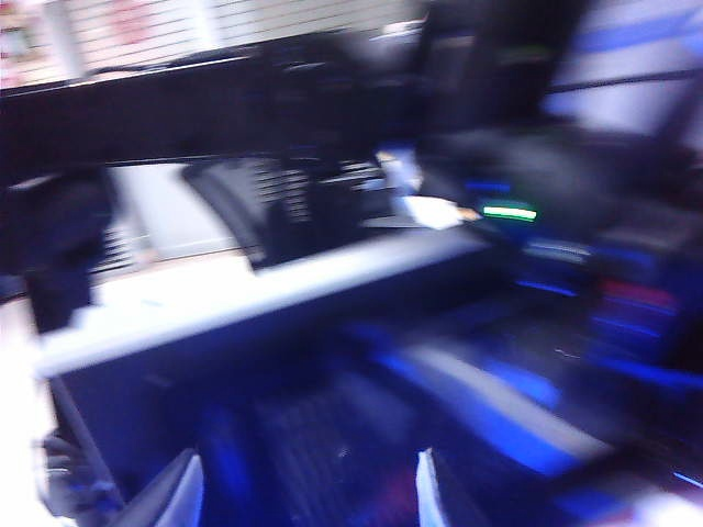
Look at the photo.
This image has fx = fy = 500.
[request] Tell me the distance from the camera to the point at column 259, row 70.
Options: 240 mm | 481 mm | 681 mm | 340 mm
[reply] 240 mm
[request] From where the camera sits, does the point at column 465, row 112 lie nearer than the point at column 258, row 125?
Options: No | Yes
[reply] Yes
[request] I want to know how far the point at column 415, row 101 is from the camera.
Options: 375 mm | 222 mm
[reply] 222 mm
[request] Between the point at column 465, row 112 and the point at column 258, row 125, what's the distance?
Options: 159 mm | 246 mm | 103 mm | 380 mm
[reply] 103 mm
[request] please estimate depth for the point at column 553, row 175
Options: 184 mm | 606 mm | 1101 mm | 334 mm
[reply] 184 mm
